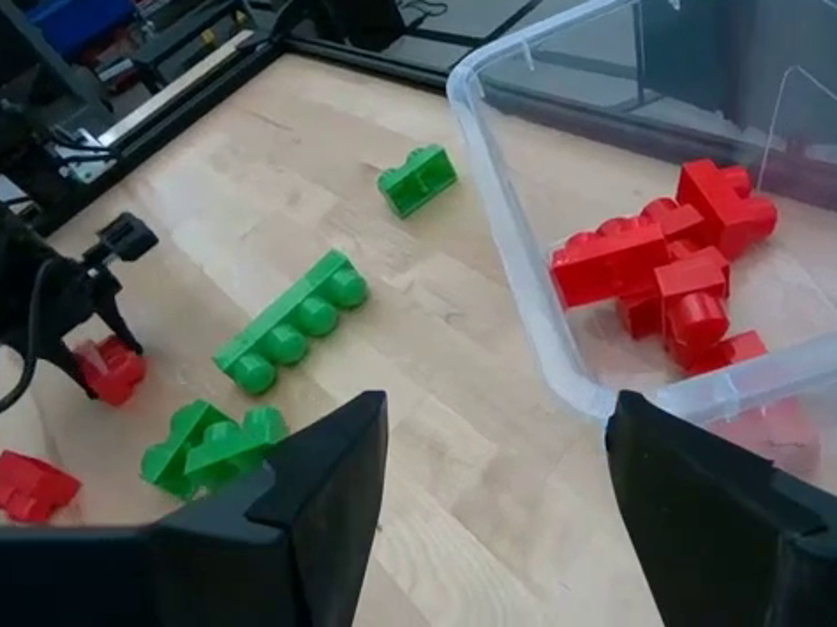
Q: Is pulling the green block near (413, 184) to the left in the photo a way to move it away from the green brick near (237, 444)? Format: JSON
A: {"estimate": "no"}
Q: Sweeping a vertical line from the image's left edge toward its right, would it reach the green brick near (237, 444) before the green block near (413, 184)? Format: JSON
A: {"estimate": "yes"}
